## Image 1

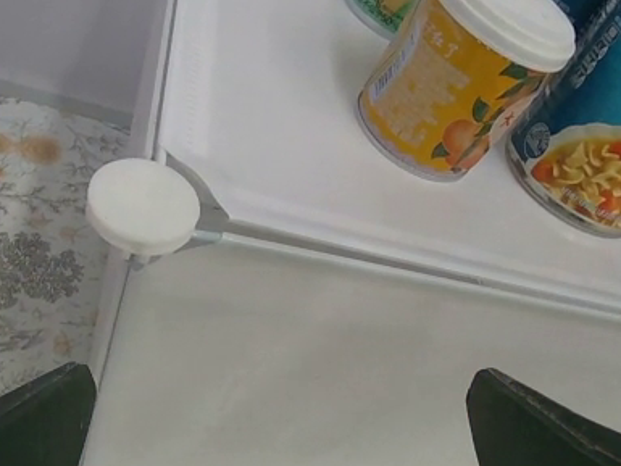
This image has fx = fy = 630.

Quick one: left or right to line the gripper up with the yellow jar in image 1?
right
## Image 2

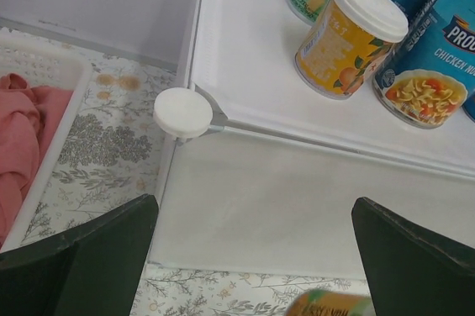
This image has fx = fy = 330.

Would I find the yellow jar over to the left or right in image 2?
right
